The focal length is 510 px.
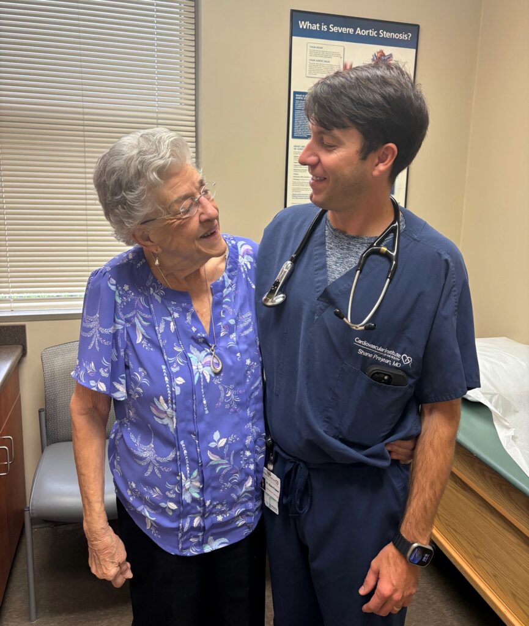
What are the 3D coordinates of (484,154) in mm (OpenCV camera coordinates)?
(1119, -809, 2594)

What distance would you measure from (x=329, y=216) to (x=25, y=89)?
5.87 feet

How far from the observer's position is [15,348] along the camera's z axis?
91.5 inches

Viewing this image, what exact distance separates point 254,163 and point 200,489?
1743 mm

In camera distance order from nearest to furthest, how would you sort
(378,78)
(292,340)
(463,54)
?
(378,78)
(292,340)
(463,54)

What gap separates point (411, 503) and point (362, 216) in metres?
0.64

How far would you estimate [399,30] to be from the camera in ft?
8.27

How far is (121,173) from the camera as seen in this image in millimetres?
1074

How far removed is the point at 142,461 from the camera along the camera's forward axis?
3.77ft

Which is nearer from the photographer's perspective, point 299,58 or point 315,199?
point 315,199

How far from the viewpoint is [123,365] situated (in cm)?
114

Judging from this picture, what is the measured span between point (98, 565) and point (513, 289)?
2.10 meters

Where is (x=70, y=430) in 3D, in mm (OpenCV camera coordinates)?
(-903, 546, 2361)

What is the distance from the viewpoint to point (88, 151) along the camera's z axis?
7.75 feet

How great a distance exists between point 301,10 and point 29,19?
1215 mm

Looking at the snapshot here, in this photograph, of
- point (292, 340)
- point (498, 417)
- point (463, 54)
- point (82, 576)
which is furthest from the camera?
point (463, 54)

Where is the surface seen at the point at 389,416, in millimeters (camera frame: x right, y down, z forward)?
(266, 219, 1079)

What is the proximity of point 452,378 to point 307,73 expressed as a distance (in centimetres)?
191

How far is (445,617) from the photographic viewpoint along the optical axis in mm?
1998

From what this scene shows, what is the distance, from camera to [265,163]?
98.0 inches

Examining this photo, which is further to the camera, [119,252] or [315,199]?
[119,252]

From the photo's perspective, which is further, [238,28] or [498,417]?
[238,28]

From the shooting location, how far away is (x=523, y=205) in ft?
7.60
